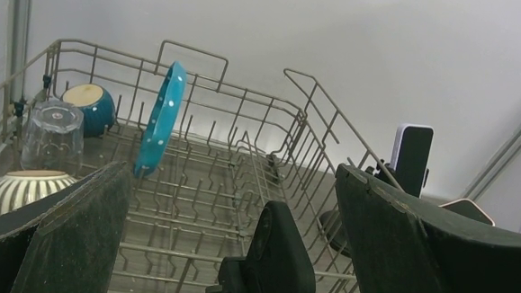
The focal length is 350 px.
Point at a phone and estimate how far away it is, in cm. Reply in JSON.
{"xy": [413, 143], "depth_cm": 54.9}
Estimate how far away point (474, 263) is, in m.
0.064
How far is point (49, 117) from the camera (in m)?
0.477
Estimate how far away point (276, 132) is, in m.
0.843
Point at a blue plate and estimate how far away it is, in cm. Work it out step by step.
Pixel: (165, 111)
Edges: (144, 172), (181, 65)
Apparent span = √((181 − 144)² + (172 − 65)²) = 113 px
True span ≈ 17.0 cm
Distance = focal length × true span / apparent span = 350 × 17.0 / 113 = 52.7 cm
